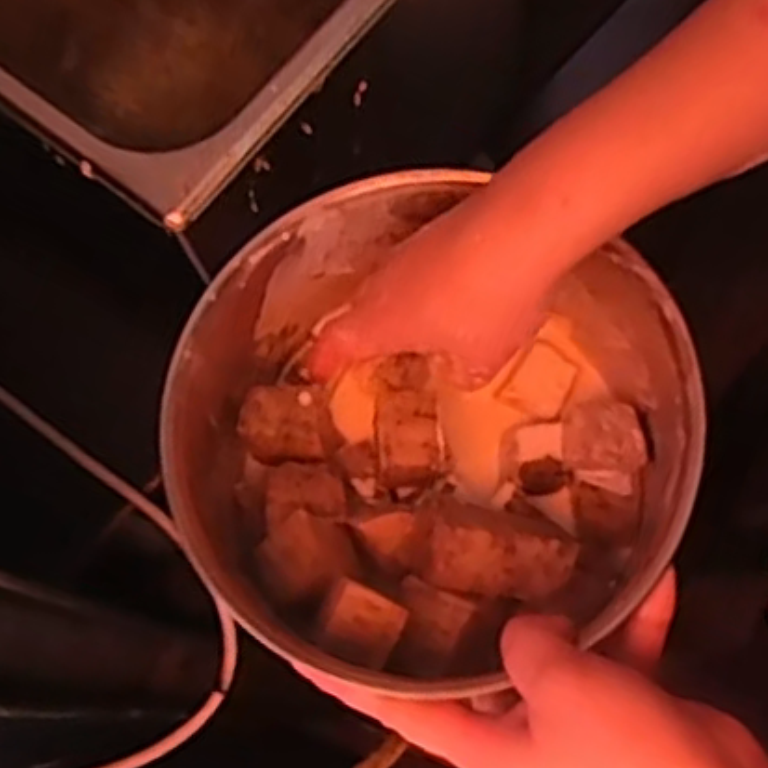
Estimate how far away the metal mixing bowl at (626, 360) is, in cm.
46.5
